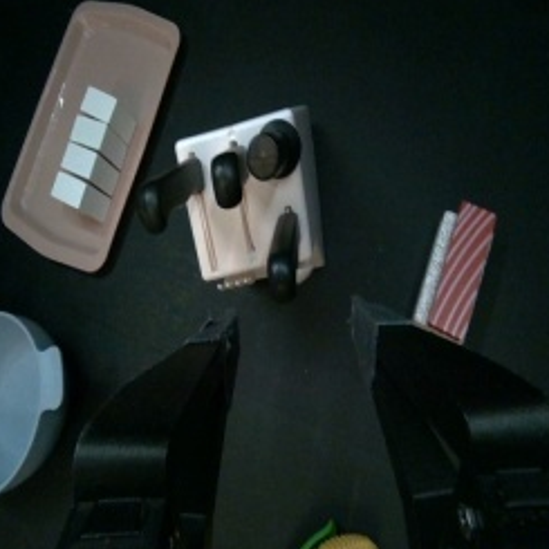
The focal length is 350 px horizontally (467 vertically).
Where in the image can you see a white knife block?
[245, 200]

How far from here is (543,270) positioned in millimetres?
276

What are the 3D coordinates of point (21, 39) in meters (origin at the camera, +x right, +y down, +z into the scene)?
(-0.343, -0.239, 0.480)

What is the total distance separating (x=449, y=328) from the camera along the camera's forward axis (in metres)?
0.27

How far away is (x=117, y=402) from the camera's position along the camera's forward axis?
0.08 meters

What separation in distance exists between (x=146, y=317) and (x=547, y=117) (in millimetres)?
391

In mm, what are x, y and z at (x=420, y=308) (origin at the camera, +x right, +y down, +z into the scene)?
(118, 20, 282)

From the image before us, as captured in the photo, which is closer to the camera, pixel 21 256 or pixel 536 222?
pixel 536 222

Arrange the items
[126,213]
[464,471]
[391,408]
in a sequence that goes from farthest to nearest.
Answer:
[126,213] > [391,408] > [464,471]

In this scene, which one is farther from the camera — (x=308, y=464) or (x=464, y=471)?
(x=308, y=464)

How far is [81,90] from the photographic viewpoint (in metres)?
0.42

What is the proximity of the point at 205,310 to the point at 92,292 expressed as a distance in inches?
5.22

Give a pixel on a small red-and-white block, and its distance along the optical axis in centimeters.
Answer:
[456, 263], 27.4 centimeters

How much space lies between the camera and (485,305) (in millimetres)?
282

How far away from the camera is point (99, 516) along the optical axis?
69mm

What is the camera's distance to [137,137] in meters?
0.38

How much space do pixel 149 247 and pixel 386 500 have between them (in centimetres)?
28.6

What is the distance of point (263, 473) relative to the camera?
0.30m

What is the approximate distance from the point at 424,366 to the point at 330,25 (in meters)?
0.35
